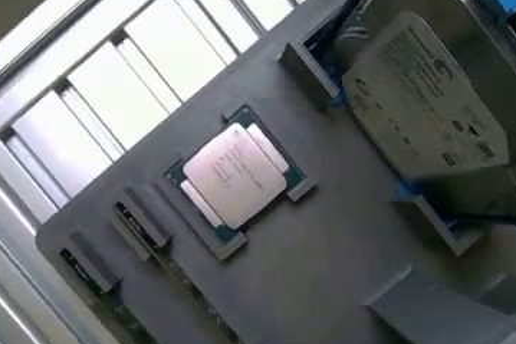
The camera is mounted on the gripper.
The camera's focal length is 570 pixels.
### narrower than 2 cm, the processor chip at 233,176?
no

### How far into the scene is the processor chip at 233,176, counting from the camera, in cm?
28.3 cm or so.

